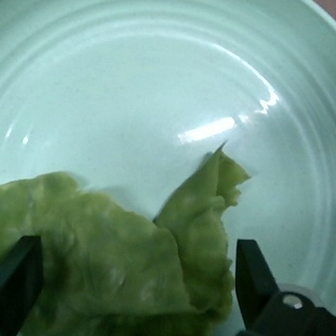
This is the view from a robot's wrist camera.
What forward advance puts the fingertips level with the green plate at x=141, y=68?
Estimated 2.6 cm.
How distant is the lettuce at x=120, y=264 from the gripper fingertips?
I estimate 2.0 cm.
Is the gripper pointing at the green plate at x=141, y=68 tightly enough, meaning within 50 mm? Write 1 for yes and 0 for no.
0
